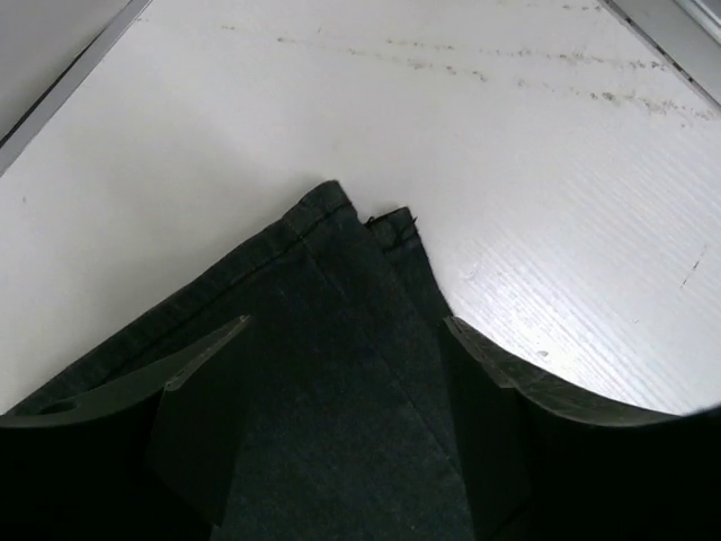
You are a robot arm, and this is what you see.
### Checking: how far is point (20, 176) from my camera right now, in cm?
22.0

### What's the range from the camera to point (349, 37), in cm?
21.7

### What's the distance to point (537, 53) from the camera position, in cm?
21.7

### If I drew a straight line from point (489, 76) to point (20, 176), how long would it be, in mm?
241

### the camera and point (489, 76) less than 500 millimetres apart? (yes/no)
Yes

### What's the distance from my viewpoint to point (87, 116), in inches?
8.6

